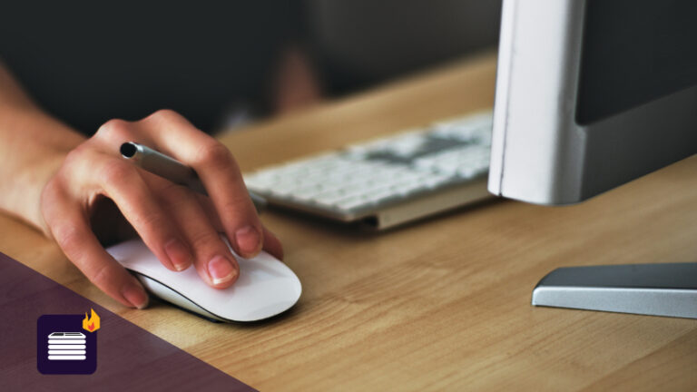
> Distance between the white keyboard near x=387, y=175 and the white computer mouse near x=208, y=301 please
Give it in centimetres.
21.9
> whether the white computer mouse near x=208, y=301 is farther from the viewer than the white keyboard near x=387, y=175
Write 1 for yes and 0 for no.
0
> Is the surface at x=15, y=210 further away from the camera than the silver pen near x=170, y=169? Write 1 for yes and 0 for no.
1
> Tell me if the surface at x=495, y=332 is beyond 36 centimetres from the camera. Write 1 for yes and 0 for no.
1
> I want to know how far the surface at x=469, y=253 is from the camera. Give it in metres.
0.703
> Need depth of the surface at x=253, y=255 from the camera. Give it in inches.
24.9
